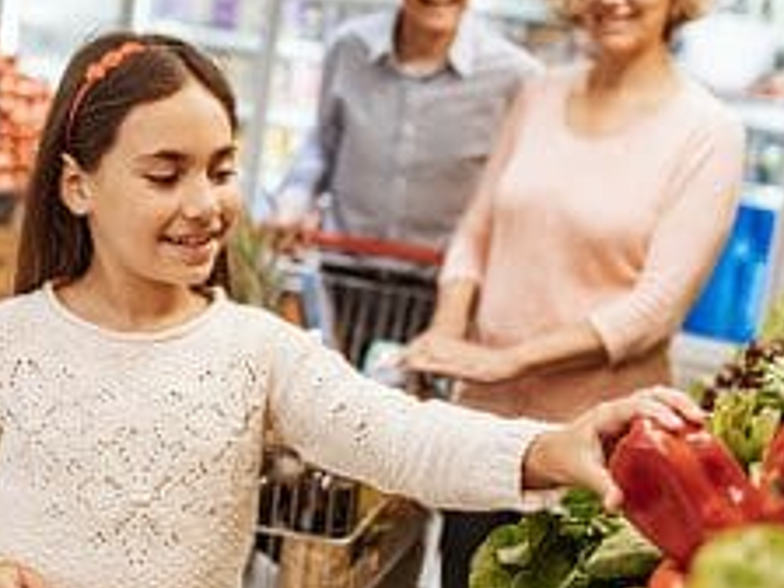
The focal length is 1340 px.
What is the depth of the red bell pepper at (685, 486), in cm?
111.6
